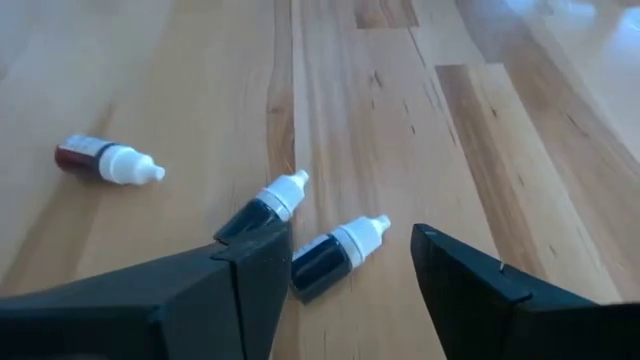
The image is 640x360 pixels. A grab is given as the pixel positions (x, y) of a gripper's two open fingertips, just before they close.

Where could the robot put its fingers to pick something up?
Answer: [[93, 204], [138, 139]]

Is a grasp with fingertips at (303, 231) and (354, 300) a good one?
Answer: Yes

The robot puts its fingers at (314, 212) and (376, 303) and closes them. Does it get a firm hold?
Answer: Yes

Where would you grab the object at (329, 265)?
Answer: [[314, 218], [371, 297]]

